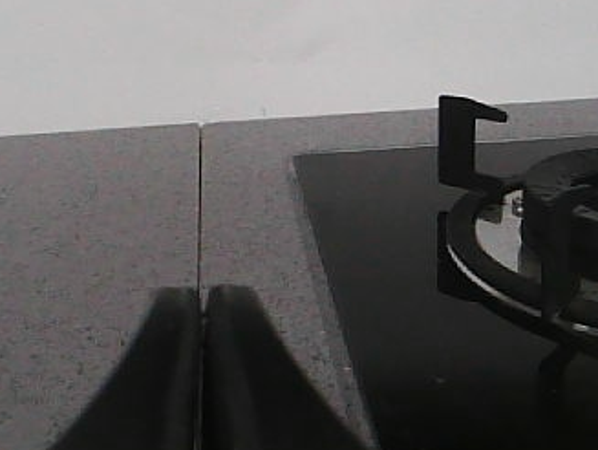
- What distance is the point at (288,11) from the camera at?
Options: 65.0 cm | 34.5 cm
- 65.0 cm
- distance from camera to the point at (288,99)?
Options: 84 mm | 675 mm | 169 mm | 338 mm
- 675 mm
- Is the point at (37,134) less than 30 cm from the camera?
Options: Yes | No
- No
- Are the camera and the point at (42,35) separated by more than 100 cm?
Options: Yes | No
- No
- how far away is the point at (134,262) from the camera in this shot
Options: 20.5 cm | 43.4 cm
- 43.4 cm
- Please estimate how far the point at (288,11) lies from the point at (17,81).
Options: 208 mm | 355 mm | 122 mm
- 208 mm
